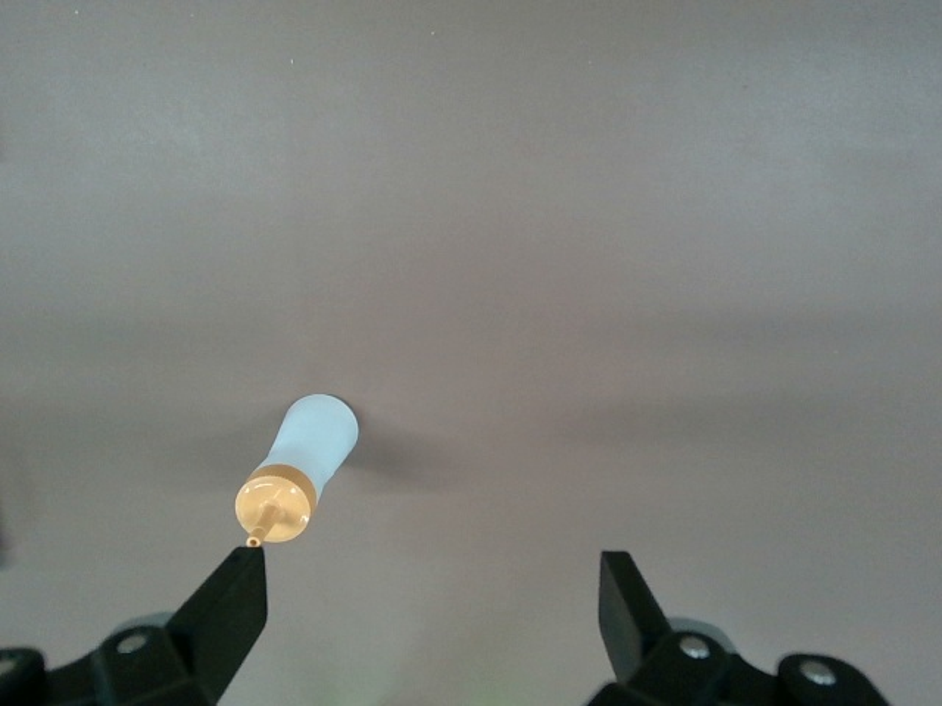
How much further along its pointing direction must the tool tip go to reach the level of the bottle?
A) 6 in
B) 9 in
B) 9 in
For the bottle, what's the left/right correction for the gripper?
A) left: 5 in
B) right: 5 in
A) left: 5 in
